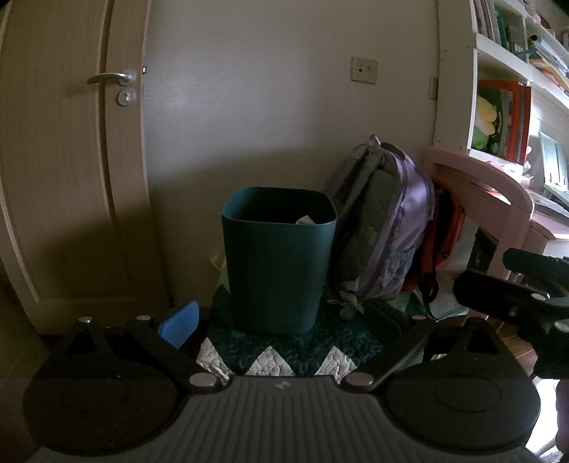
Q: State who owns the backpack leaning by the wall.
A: I can't tell from the photo who owns the backpack.
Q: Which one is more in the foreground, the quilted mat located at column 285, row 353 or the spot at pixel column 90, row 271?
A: the quilted mat located at column 285, row 353
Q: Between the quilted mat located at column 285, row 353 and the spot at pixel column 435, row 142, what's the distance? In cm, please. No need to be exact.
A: 81 cm
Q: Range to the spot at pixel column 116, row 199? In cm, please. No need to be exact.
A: 71 cm
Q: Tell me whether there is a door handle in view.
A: Yes, there is a metal handle on the door at the left.
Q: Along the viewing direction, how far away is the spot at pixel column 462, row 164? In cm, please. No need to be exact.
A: 59 cm
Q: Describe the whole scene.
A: A dark teal bin stands on a dark green patterned mat in the corner of a room, with a closed door to the left and a grey and purple backpack beside it. White shelves holding books and papers are on the right, next to a pale chair with something red and black hanging near it. Black gripper parts fill the bottom and right edge of the view.
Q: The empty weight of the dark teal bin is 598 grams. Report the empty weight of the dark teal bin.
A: The dark teal bin weighs 598 grams when empty.
